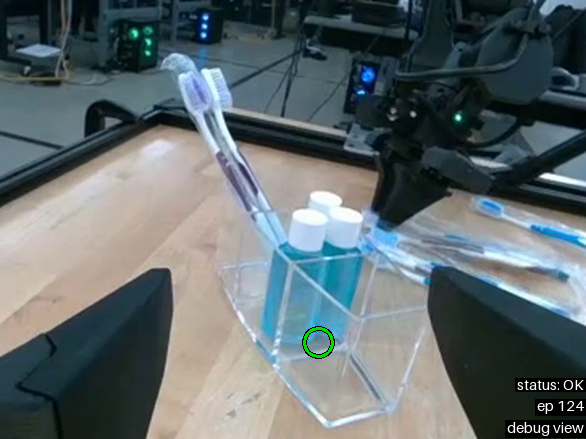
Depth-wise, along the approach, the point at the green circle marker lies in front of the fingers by 203 mm.
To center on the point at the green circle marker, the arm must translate right.
